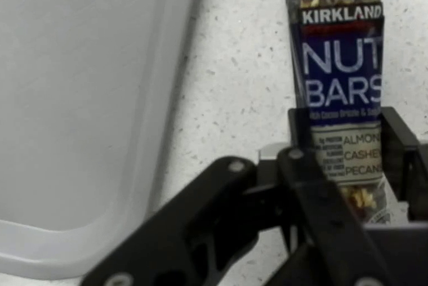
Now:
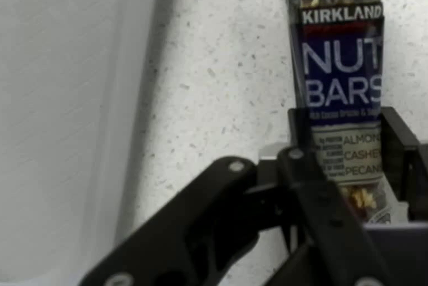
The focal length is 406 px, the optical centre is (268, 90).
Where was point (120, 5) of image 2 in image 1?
[158, 0]
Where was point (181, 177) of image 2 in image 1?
[204, 149]
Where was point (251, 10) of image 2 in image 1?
[271, 9]
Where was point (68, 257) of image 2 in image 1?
[107, 212]
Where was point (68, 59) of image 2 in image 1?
[112, 45]
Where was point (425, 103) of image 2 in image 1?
[418, 95]
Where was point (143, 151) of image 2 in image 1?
[173, 126]
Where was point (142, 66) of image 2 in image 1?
[178, 55]
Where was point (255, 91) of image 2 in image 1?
[271, 79]
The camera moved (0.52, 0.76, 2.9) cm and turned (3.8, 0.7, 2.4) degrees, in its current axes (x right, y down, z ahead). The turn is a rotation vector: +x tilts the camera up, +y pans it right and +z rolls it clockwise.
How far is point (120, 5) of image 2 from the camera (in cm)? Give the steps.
Same point in image 1: (158, 0)
Lens distortion: small
With the camera's turn undone = (158, 0) rotated by (-3.8, -0.7, -2.4) degrees = (151, 32)
Parallax in x = 151 - 120 = 31 px
Pixels from centre = 151 - 268 = -117 px
Depth = (focal length * move right - pixels from centre * move ahead) / parallax = (406 * 0.52 - (-117) * 2.9) / 31 = (211.12 - (-339.3)) / 31 = 550.42 / 31 = 17.8 cm
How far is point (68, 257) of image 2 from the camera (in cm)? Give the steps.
Same point in image 1: (107, 212)
Lens distortion: small
With the camera's turn undone = (107, 212) rotated by (-3.8, -0.7, -2.4) degrees = (103, 250)
Parallax in x = 103 - 68 = 35 px
Pixels from centre = 103 - 268 = -165 px
Depth = (focal length * move right - pixels from centre * move ahead) / parallax = (406 * 0.52 - (-165) * 2.9) / 35 = (211.12 - (-478.5)) / 35 = 689.62 / 35 = 19.7 cm
